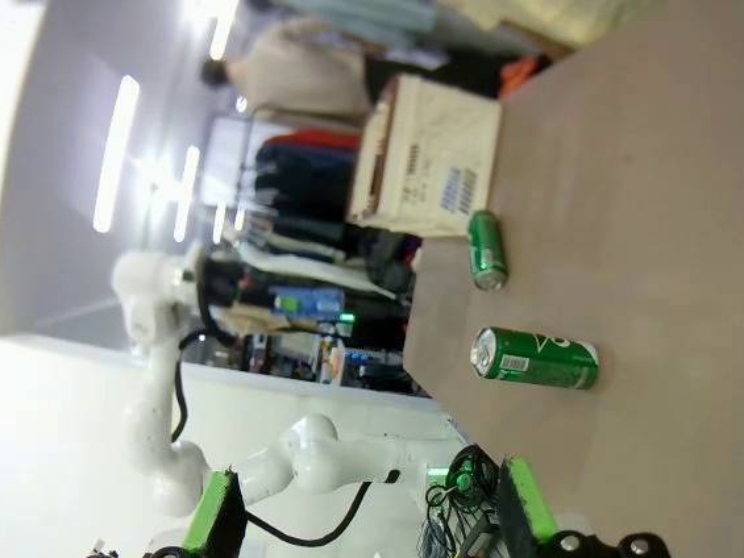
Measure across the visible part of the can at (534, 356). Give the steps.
True size ≈ 4.8 cm
Edges: (531, 382), (537, 334)
Apparent size = sqrt((537 - 531)^2 + (382 - 334)^2) = 48 px
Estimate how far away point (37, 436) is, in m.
1.70
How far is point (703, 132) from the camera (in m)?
0.32
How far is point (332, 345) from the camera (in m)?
3.11
